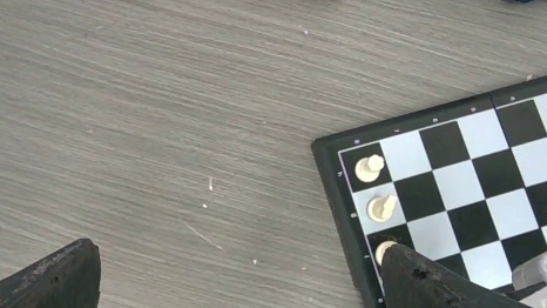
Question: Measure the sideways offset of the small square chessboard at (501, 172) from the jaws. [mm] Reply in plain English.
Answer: For the small square chessboard: 193 millimeters right.

